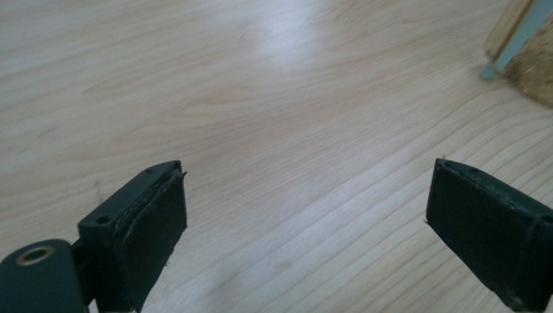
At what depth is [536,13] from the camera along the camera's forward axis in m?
0.180

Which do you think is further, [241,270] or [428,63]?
[428,63]

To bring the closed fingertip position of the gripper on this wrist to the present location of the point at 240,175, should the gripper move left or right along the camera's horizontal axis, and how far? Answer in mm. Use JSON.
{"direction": "left", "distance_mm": 32}

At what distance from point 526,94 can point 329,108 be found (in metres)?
0.154

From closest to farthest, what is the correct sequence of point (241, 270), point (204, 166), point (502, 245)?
point (502, 245), point (241, 270), point (204, 166)

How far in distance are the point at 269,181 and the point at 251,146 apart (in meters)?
0.028

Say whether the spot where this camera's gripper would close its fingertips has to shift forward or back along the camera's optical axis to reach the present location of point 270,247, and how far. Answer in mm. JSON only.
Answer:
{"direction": "forward", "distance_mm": 40}

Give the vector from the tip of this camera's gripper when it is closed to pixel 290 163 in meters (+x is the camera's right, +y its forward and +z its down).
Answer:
(-0.001, 0.068, 0.002)

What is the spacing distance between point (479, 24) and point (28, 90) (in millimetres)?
386

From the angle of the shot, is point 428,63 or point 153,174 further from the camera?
point 428,63

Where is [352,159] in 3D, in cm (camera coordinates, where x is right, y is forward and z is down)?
(4.9, 18.2, 0.2)

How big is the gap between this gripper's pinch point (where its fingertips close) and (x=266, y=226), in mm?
61

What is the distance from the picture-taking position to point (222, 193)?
167 millimetres

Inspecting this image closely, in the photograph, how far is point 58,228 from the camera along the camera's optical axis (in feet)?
0.504

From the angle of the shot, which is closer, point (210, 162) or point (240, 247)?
point (240, 247)

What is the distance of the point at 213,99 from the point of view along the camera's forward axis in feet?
0.677

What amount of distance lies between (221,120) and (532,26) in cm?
21.6

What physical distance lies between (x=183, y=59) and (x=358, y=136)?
0.151 metres

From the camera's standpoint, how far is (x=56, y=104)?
0.200 m

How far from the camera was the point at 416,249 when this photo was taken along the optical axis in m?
0.153

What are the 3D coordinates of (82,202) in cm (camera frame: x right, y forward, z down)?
(-11.2, 16.2, 2.7)

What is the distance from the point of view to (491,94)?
8.53 inches

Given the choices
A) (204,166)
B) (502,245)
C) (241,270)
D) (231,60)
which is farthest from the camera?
(231,60)

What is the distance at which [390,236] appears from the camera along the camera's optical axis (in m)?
0.157

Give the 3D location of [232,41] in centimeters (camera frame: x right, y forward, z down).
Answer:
(-3.8, 24.3, -9.9)

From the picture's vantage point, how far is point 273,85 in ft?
0.707

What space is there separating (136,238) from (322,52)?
21.4 cm
